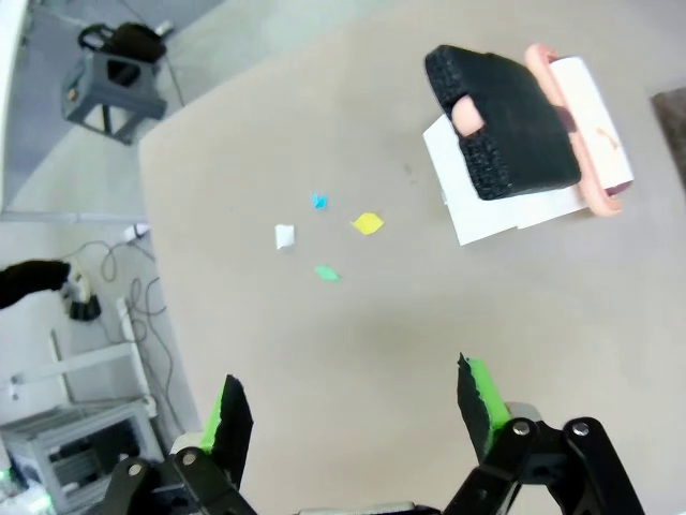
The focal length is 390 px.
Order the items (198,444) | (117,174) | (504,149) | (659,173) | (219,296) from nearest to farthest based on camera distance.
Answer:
1. (198,444)
2. (504,149)
3. (659,173)
4. (219,296)
5. (117,174)

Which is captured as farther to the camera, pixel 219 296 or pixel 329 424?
pixel 219 296

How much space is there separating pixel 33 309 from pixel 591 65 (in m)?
2.987

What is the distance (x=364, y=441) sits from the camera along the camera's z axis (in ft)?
1.176

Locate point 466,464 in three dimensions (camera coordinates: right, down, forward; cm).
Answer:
(11.0, 17.6, 32.6)

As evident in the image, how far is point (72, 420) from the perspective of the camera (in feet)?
4.273

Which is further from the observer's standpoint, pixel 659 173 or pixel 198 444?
pixel 659 173

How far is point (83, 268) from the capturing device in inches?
68.99

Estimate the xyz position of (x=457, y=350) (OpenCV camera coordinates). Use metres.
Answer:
(0.092, 0.063, 0.323)

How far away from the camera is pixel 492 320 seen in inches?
12.25

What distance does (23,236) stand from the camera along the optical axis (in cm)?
205.3

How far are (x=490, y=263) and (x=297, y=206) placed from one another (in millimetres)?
185

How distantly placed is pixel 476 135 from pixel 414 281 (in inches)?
7.26

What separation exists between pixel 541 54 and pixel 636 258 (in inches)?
7.16

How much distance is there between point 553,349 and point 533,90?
0.692 feet

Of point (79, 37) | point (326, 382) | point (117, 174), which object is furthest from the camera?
point (117, 174)

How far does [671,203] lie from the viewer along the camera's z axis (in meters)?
0.248

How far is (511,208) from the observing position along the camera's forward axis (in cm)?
22.4

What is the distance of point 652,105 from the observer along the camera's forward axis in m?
0.245

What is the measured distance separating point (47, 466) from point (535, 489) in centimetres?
152.7

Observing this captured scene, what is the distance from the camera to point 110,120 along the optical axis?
1562 mm

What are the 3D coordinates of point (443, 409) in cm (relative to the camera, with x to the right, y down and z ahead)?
(8.4, 11.9, 33.1)

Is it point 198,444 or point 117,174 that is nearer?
point 198,444
